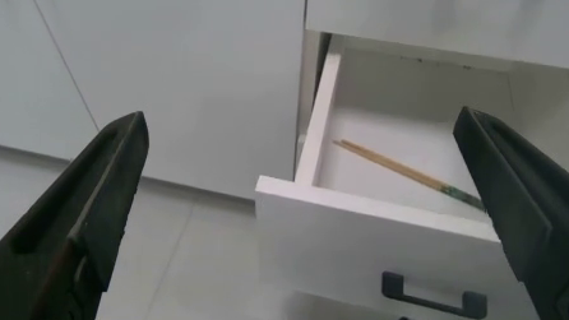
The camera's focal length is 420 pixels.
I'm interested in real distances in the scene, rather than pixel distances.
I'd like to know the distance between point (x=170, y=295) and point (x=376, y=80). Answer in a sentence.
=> The segment joining point (x=170, y=295) and point (x=376, y=80) has a length of 58.9 centimeters.
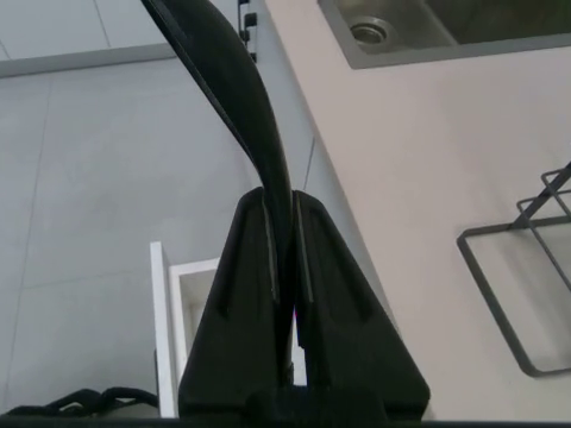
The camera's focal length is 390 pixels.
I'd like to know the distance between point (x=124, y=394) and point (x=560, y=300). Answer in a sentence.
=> The segment joining point (x=124, y=394) and point (x=560, y=300) has a length of 80.2 centimeters.
